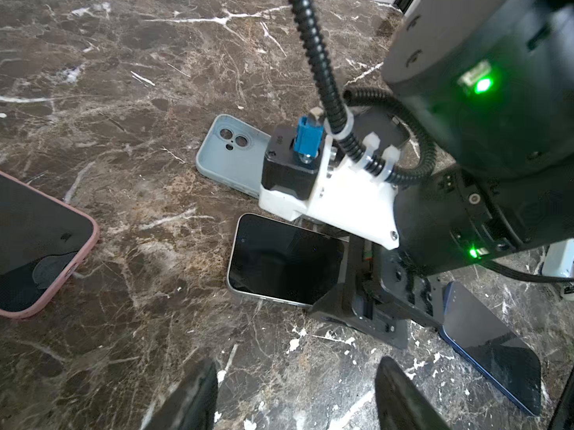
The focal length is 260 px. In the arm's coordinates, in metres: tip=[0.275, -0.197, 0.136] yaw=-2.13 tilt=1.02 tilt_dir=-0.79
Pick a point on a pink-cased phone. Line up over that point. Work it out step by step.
Pink-cased phone: pixel (36, 307)
Going straight down, the gripper lands at: (231, 379)
Offset right in the image ≈ -0.130 m
Offset up in the image ≈ 0.038 m
Image right, in the arm's axes = (cos(yaw), sin(yaw)) = (cos(-2.13), sin(-2.13)) = (-0.531, -0.848)
Image up, in the arm's axes = (-sin(yaw), cos(yaw)) = (0.848, -0.531)
Move = offset right × image right + offset up × image up = -0.130 × (-0.531, -0.848) + 0.038 × (0.848, -0.531) = (0.101, 0.090) m
New position = tip + move = (0.275, -0.197) + (0.101, 0.090) = (0.376, -0.107) m
Distance to move = √(0.101² + 0.090²) = 0.135 m
Lined up before the move (within 0.02 m)? 0.135 ≥ 0.02, so no
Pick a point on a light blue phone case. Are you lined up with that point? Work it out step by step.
Light blue phone case: pixel (229, 162)
Going straight down, the gripper lands at: (231, 379)
Offset right in the image ≈ -0.024 m
Offset up in the image ≈ 0.184 m
Image right, in the arm's axes = (cos(yaw), sin(yaw)) = (cos(-2.13), sin(-2.13)) = (-0.531, -0.848)
Image up, in the arm's axes = (-sin(yaw), cos(yaw)) = (0.848, -0.531)
Move = offset right × image right + offset up × image up = -0.024 × (-0.531, -0.848) + 0.184 × (0.848, -0.531) = (0.169, -0.077) m
New position = tip + move = (0.275, -0.197) + (0.169, -0.077) = (0.444, -0.274) m
Distance to move = √(0.169² + (-0.077)²) = 0.186 m
Lined up (within 0.02 m)? 0.186 ≥ 0.02, so no
